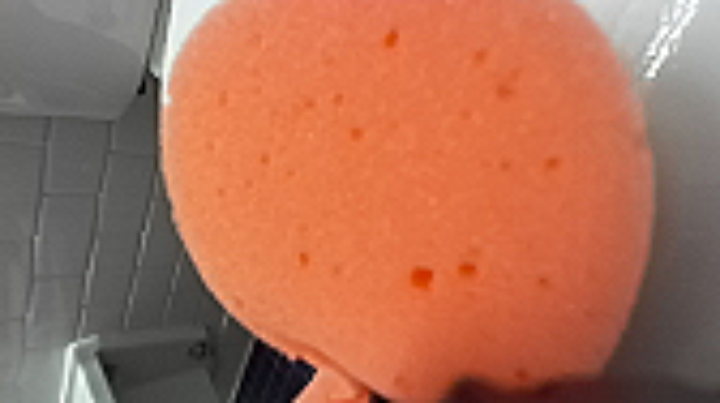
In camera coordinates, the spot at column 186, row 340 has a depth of 85.0 cm.
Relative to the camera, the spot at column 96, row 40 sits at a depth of 38.0 cm.
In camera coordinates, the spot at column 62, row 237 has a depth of 61.4 cm.
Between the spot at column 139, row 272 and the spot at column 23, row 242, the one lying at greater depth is the spot at column 139, row 272.
